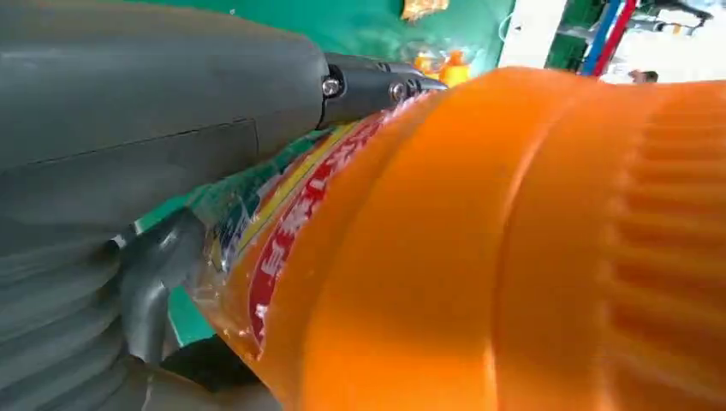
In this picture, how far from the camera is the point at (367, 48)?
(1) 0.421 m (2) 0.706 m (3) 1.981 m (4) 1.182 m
(1) 0.421 m
